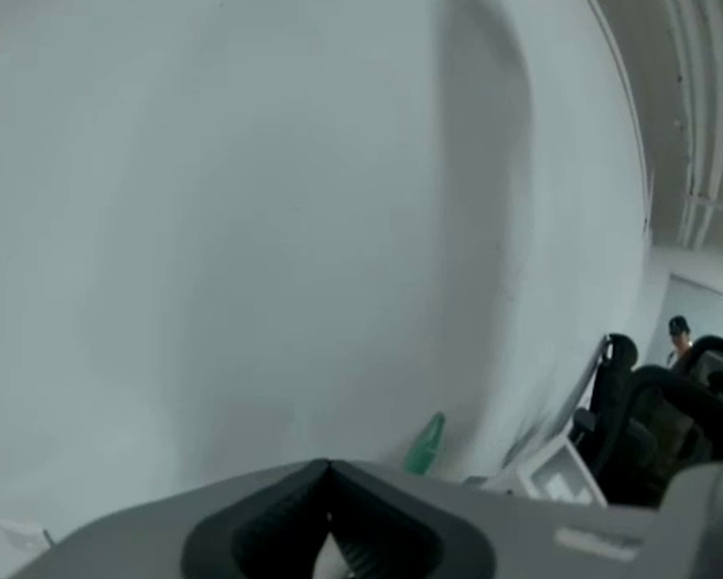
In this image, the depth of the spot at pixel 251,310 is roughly 19.9 cm.
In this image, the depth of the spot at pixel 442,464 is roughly 43.7 cm.
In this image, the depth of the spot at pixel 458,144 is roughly 28.1 cm.
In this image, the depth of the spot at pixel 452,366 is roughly 35.7 cm.
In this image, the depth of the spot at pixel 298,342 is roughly 22.8 cm.
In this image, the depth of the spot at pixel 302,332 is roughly 22.8 cm.
